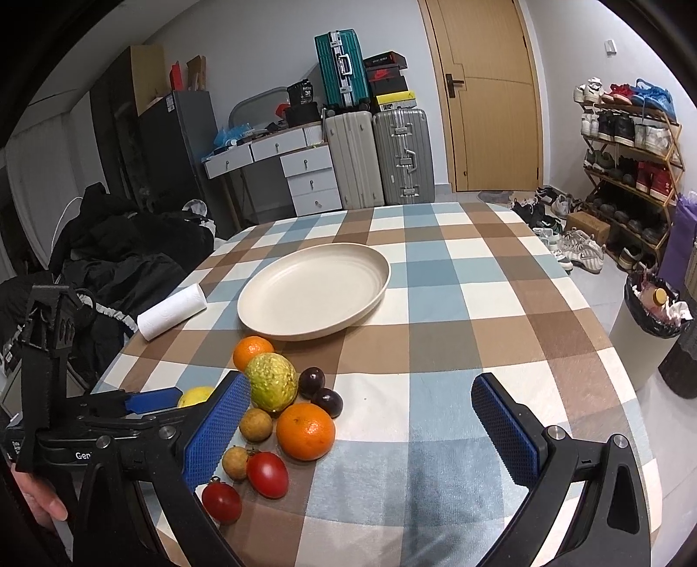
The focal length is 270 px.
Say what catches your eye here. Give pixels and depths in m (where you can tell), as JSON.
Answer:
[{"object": "shoe rack", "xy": [627, 174]}, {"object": "orange", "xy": [306, 430], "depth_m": 0.159}, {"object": "bin", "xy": [642, 336]}]

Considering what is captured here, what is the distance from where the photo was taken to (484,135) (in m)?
1.75

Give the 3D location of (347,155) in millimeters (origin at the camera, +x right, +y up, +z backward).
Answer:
(-85, 947, -1555)

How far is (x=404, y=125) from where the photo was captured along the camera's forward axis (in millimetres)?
1388

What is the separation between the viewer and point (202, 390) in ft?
0.62

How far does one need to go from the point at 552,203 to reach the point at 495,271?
1.97m

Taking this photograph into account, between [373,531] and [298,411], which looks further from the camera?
[298,411]

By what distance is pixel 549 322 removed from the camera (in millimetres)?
233

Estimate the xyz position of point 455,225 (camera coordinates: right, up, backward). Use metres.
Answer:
(0.173, 0.141, -0.457)

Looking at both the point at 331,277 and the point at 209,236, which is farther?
the point at 209,236

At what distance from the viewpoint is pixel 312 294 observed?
1.126 ft

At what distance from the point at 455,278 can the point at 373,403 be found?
19.6 cm

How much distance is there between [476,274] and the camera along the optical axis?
1.065 feet

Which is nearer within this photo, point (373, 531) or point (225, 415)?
point (225, 415)

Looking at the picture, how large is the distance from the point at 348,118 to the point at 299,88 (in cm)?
42.0

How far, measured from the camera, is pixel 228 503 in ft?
0.42

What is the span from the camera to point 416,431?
0.18 meters

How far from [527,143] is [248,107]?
2.42 m
